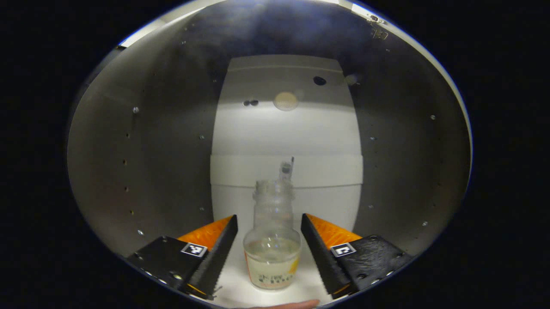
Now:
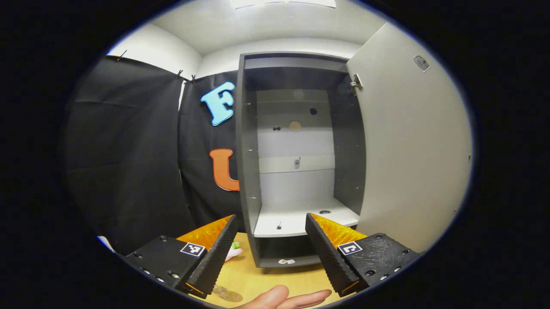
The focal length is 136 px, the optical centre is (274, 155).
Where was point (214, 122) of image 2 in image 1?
hidden
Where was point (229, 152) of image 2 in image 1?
hidden
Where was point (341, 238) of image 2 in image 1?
on the gripper
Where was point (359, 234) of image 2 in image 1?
on the gripper
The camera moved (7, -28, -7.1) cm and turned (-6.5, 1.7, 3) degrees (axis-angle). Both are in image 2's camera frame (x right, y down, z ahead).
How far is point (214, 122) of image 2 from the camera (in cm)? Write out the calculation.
Same point in image 1: hidden, so can't triangulate
Depth by eye ~ 84.3 cm
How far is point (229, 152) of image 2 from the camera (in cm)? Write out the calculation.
Same point in image 1: hidden, so can't triangulate
Depth by eye ~ 83.0 cm
